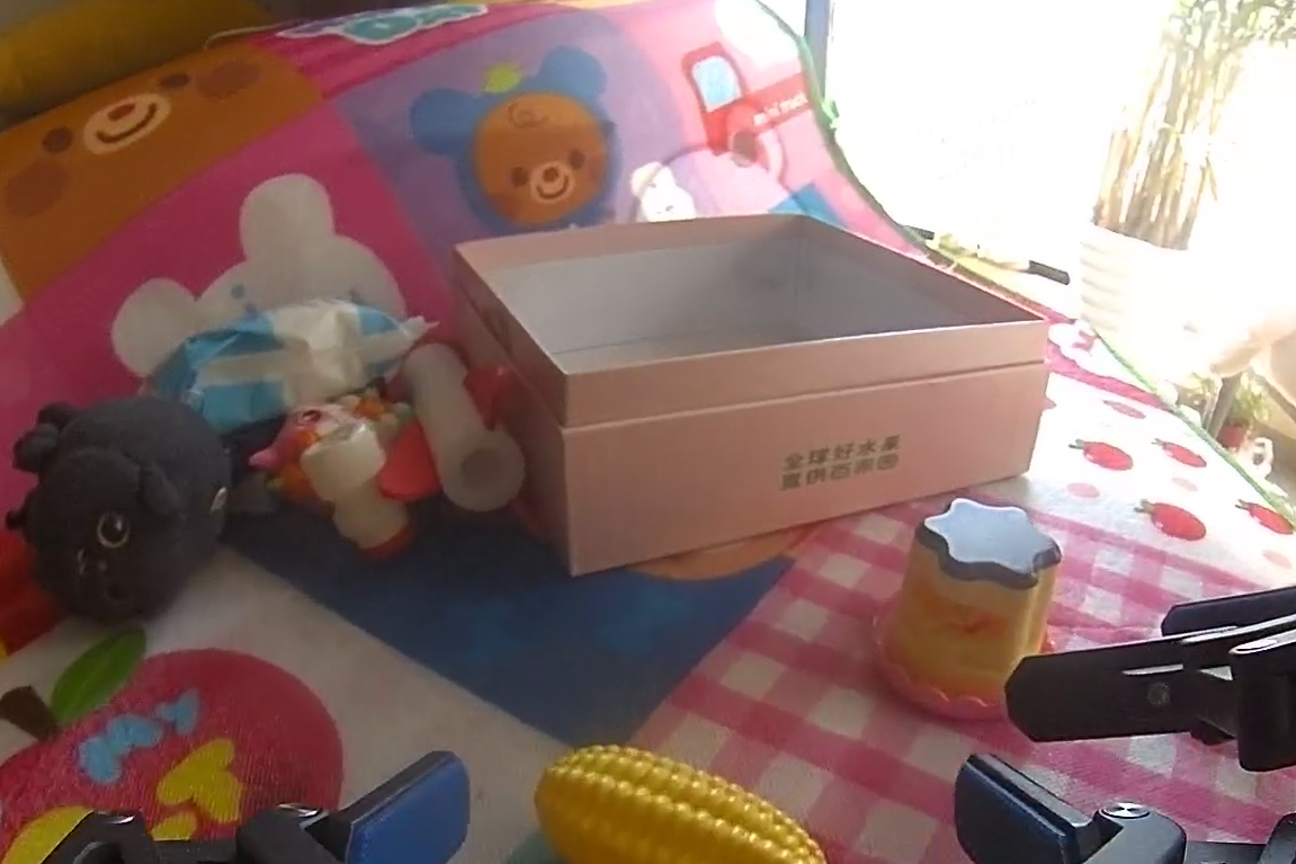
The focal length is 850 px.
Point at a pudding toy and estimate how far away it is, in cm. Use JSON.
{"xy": [976, 611], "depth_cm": 20.9}
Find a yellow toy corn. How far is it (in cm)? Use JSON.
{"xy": [684, 838], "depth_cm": 14.4}
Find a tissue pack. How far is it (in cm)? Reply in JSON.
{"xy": [301, 357], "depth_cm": 29.1}
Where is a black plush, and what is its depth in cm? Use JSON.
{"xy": [121, 515], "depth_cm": 20.8}
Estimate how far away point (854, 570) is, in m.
0.274
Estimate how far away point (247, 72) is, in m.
0.361
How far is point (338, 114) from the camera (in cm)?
37.3
